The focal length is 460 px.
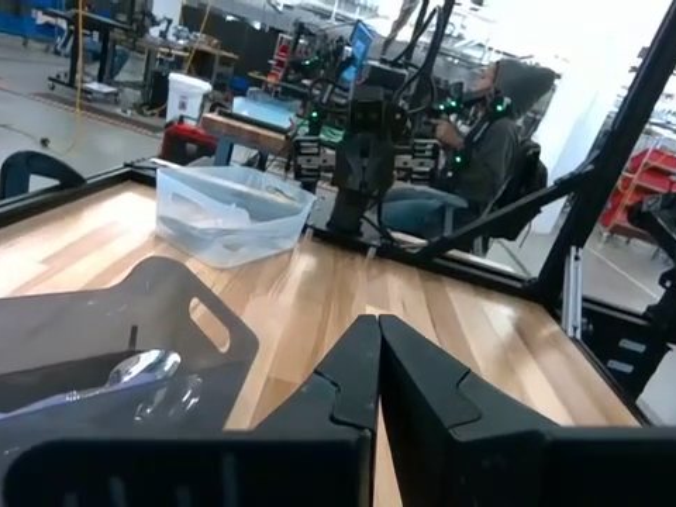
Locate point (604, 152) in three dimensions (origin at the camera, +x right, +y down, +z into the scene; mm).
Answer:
(408, -154, 692)

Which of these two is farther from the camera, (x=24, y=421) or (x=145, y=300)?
(x=145, y=300)

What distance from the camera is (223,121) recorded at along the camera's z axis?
1.721m

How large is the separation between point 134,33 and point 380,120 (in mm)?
5271

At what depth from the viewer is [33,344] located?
13.42 inches

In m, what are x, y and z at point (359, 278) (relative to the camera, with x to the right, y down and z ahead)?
(0.031, 0.035, 0.654)

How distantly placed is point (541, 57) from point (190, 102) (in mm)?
3745

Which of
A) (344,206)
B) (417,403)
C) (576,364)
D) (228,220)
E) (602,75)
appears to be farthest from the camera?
(602,75)

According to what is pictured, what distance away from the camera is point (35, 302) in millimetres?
386

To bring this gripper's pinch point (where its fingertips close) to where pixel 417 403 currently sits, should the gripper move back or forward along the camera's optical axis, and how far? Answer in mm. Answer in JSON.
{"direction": "back", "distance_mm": 38}

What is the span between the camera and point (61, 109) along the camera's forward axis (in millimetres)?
4620

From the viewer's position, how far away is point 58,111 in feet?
14.665

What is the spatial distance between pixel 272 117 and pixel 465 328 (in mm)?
1556

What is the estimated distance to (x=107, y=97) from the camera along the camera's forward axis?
16.406 ft

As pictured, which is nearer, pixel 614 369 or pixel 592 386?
pixel 592 386

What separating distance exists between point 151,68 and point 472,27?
3507mm

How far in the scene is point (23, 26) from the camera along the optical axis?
5.144 metres

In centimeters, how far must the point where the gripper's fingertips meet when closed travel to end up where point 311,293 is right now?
45.5

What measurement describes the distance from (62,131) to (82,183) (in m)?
4.008

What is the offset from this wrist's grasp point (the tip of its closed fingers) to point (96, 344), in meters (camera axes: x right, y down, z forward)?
(-0.199, 0.051, 0.245)

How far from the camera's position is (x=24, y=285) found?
1.335 ft

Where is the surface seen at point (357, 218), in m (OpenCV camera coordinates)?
(0.031, -0.057, 0.751)

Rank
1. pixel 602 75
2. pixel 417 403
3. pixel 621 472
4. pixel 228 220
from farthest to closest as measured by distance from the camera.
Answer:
pixel 602 75 → pixel 228 220 → pixel 417 403 → pixel 621 472

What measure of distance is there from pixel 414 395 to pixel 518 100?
1.973m

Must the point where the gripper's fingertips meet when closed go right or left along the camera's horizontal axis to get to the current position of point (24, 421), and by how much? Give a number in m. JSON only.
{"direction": "left", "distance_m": 0.190}

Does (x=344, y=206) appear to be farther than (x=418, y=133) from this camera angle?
Yes

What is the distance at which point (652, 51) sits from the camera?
2.132 feet
